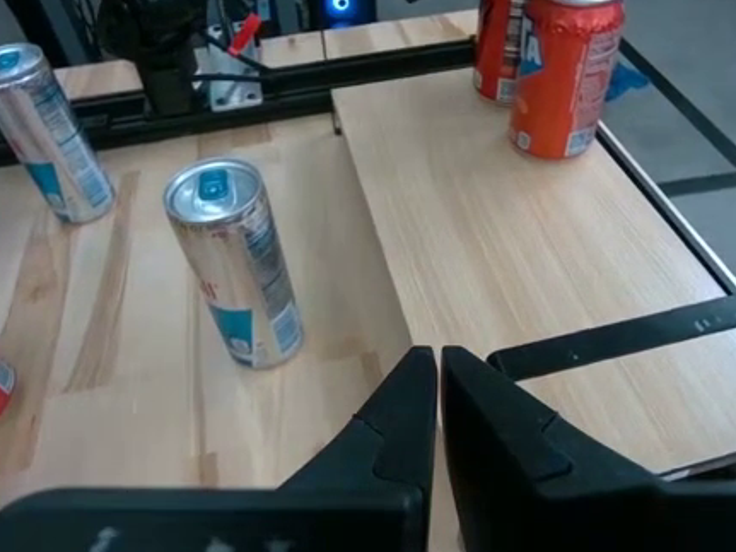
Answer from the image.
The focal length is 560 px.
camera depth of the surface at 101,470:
0.334 m
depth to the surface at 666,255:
0.352 m
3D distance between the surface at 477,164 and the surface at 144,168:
0.315 m
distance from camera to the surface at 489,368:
0.092 m
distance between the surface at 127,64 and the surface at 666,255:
0.622 m
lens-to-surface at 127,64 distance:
0.668 m
